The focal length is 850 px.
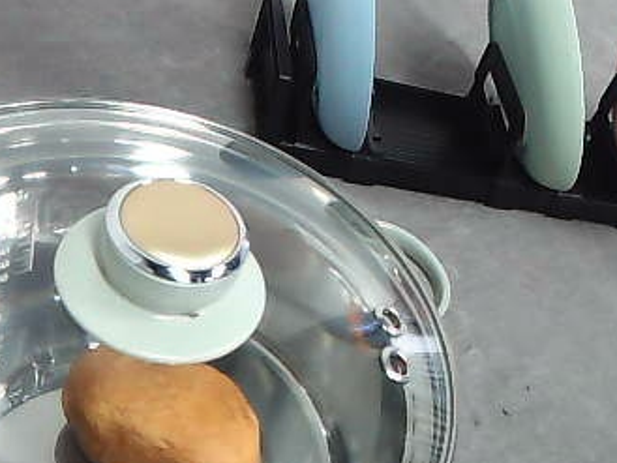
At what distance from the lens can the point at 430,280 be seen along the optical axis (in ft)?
1.370

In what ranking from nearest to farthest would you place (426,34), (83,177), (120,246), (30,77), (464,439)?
1. (120,246)
2. (83,177)
3. (464,439)
4. (30,77)
5. (426,34)

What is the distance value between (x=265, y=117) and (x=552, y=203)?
24.2cm

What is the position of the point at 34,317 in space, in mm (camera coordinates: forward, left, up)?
(400, 126, -40)

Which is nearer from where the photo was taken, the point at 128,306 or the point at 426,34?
the point at 128,306

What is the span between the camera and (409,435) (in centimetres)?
32.3

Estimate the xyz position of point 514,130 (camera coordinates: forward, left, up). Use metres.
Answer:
(0.666, -0.161, 0.079)

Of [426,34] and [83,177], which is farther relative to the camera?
[426,34]

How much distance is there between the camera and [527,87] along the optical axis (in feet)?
2.056

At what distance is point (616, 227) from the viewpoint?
71.3 centimetres

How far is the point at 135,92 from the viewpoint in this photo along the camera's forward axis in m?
0.653

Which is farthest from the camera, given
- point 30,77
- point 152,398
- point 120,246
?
point 30,77

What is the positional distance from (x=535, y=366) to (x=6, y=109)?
372 mm

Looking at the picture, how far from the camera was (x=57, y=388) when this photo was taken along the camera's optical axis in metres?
0.414

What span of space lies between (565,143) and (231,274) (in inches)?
16.73

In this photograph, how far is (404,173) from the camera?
0.654 metres

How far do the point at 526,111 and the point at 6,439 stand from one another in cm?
43.2

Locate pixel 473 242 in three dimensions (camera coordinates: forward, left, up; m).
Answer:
(0.643, -0.126, -0.008)

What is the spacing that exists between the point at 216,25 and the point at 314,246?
1.332ft

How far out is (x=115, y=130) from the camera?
38.2cm

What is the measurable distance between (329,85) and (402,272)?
237 millimetres

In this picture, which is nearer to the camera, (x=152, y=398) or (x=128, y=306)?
(x=128, y=306)

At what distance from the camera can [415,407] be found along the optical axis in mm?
328
